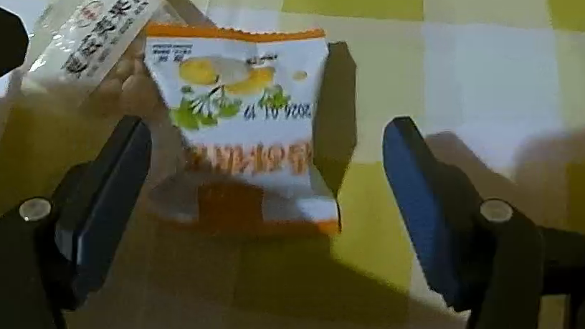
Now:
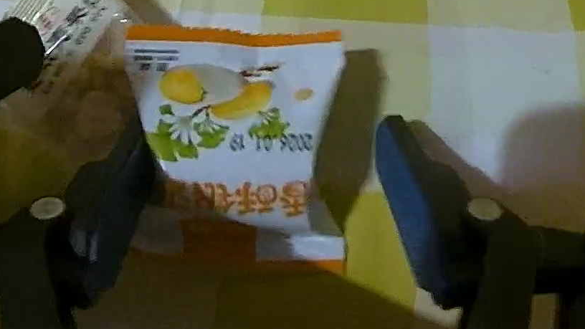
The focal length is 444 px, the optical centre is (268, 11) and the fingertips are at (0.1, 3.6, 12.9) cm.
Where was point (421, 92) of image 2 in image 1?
[416, 80]
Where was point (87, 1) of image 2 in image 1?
out of view
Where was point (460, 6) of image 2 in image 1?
[452, 6]
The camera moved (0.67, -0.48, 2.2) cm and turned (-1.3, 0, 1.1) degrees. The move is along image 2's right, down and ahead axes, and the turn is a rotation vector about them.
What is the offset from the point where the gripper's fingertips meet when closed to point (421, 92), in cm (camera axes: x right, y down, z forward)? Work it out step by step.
Match in image 1: (416, 80)
Lens distortion: small
Corrected for the turn = (416, 80) rotated by (1.3, 0, -1.1) degrees = (417, 67)
Shift in y = 67 - 92 = -25 px
Pixels from centre = 67 - 11 = 56 px
Depth = (focal length · move down - pixels from centre · move ahead) / shift = (444 · (-0.48) - 56 · 2.2) / (-25) = (-213.12 - 123.2) / (-25) = -336.32 / (-25) = 13.5 cm
Right of the camera ≈ 4.9 cm
Down from the camera ≈ 2.6 cm
From the fingertips = (right, down, depth) - fingertips = (4.9, 2.6, 13.5) - (0.1, 3.6, 12.9) = (4.8, -1.0, 0.6) cm
Between the fingers? maybe
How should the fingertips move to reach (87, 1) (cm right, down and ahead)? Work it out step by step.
Match in image 1: out of view, so can't triangulate
Depth ≈ 13.4 cm
Right of the camera ≈ -5.8 cm
Down from the camera ≈ -0.3 cm
From the fingertips = (right, down, depth) - fingertips = (-5.8, -0.3, 13.4) - (0.1, 3.6, 12.9) = (-5.9, -3.9, 0.5) cm
Between the fingers? no
